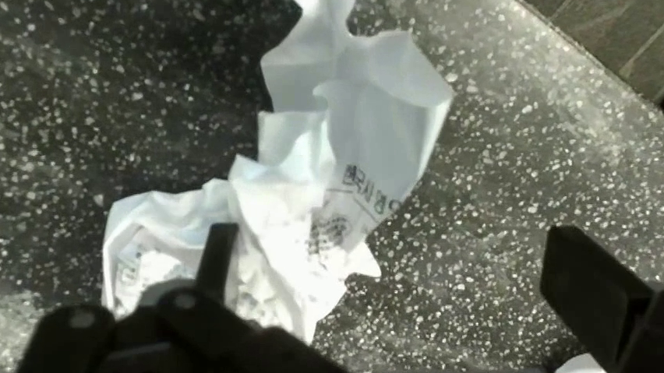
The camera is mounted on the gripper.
the spot at <437, 277> camera range ... 238 mm
Euclidean the spot at <437, 277>–the countertop at <18, 75> ... 172 mm
the countertop at <18, 75> depth ... 172 mm
farther target (the spot at <359, 302>, the spot at <79, 79>) ... the spot at <359, 302>
distance from the spot at <79, 79> to the spot at <478, 96> ... 133 mm
the spot at <478, 96> distance from lens ... 200 mm
depth at the spot at <191, 322> ... 107 mm
